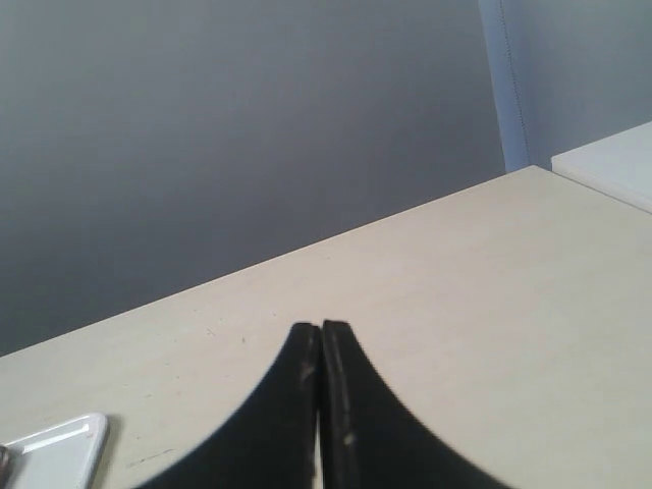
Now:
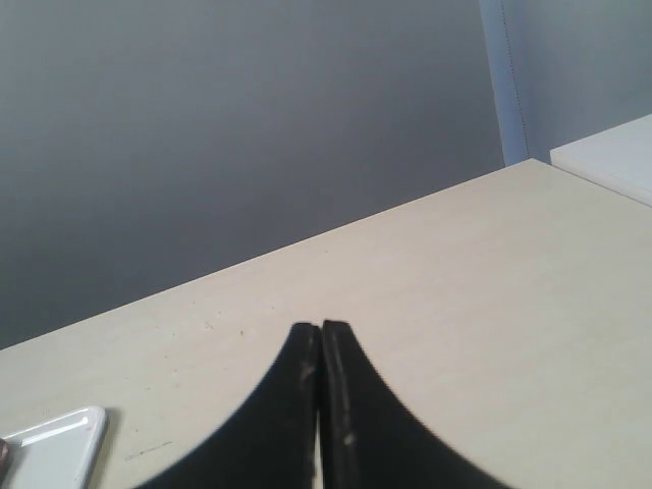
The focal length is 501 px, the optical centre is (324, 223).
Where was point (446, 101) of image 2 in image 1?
[447, 108]
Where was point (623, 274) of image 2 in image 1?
[626, 280]
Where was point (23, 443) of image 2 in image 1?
[25, 450]
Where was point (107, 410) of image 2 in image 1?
[108, 417]
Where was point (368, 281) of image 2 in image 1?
[370, 288]
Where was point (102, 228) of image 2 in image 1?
[104, 235]
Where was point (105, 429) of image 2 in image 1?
[106, 436]
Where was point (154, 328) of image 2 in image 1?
[155, 335]
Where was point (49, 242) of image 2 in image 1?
[51, 249]
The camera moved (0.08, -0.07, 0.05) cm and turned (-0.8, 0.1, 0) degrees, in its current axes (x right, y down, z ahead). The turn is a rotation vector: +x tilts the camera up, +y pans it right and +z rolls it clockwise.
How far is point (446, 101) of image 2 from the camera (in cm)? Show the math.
Same point in image 1: (447, 108)
Lens distortion: small
With the camera's turn undone = (447, 108) rotated by (0.8, -0.1, 0) degrees = (446, 101)
Parallax in x = 446 − 446 = 0 px, too small to triangulate
Estimated depth ≈ 90.3 cm
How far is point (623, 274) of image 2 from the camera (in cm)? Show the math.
Same point in image 1: (626, 280)
Lens distortion: small
With the camera's turn undone = (626, 280) rotated by (0.8, -0.1, 0) degrees = (624, 273)
Parallax in x = 624 − 623 = 1 px, too small to triangulate
Estimated depth ≈ 43.9 cm
